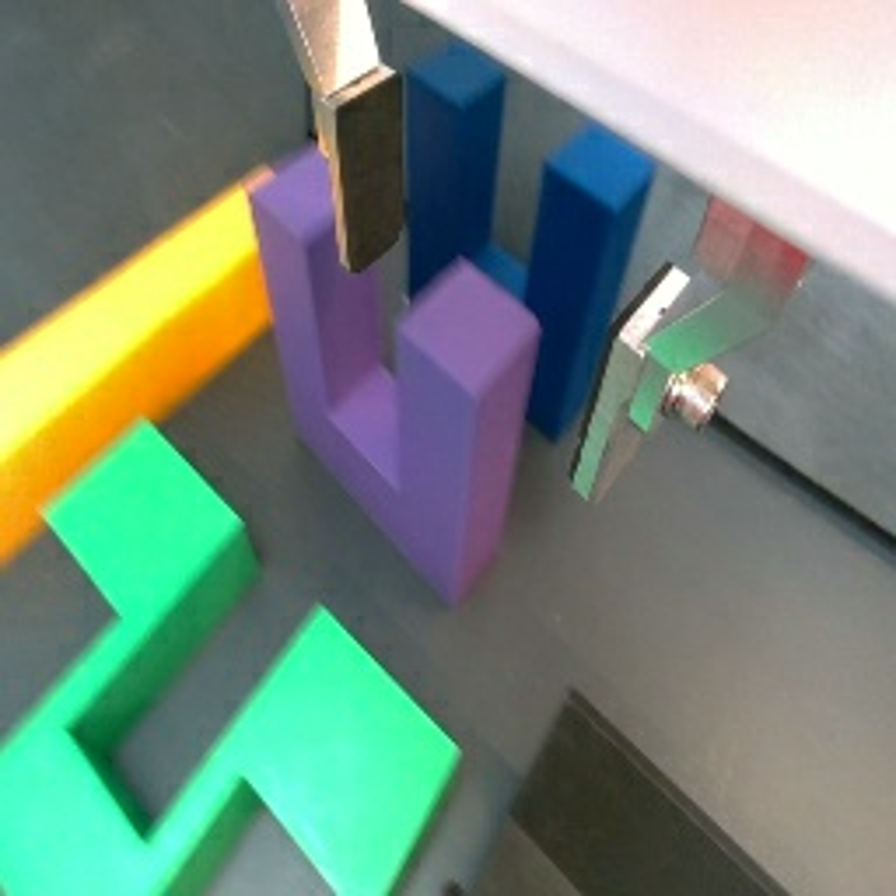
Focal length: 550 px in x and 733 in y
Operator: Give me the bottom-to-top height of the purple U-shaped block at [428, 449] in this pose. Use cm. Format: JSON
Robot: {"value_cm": 9.9}
